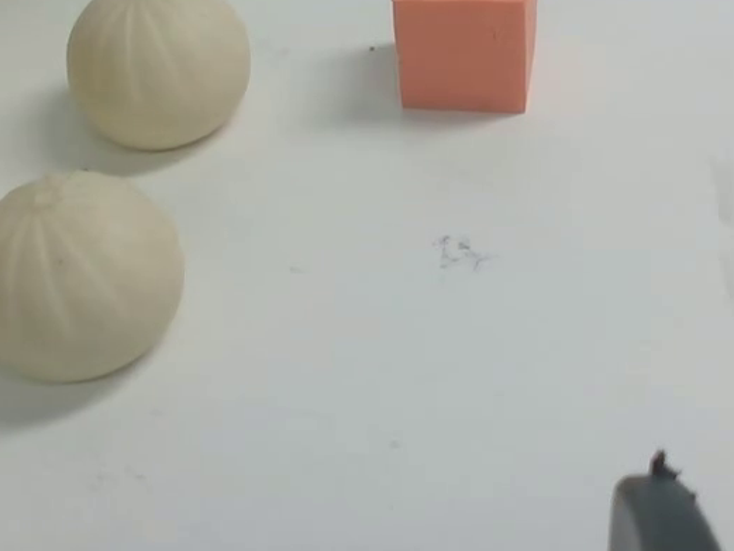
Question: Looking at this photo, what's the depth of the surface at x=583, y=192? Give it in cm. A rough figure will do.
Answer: Its depth is about 32 cm.

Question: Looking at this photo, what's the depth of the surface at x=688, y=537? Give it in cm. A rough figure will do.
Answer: Its depth is about 10 cm.

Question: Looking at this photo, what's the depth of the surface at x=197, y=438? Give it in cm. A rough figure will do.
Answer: Its depth is about 28 cm.

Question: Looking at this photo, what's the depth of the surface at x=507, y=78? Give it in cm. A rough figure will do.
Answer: Its depth is about 34 cm.

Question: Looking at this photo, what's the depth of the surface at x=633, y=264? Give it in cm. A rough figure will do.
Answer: Its depth is about 30 cm.

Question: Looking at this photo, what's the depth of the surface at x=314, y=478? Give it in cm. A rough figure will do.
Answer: Its depth is about 27 cm.

